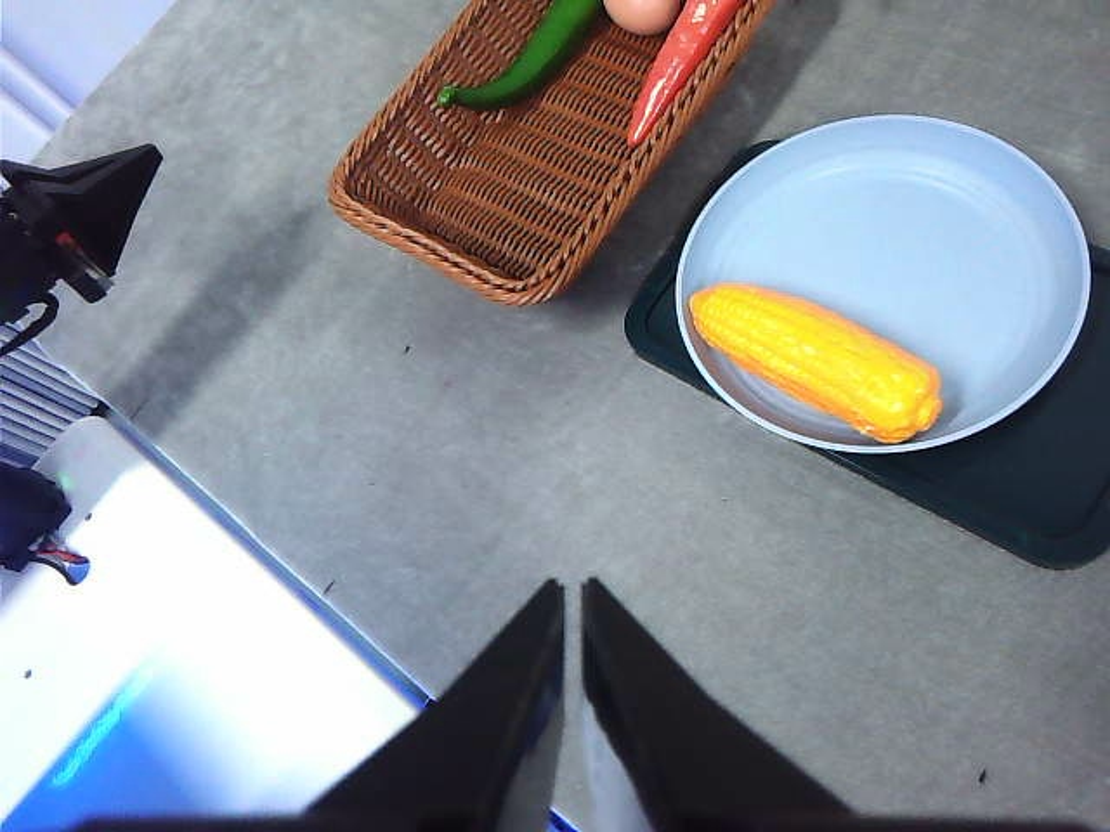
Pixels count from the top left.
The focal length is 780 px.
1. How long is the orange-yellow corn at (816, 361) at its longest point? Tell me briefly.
Looks like 137 millimetres.
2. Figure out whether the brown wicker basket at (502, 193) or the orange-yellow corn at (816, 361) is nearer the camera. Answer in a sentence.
It's the orange-yellow corn.
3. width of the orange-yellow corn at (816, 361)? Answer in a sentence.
I'd say 47 millimetres.
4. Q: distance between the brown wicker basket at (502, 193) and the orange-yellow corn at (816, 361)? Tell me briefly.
Around 261 millimetres, point to point.
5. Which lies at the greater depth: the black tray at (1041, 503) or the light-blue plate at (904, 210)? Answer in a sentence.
That's the light-blue plate.
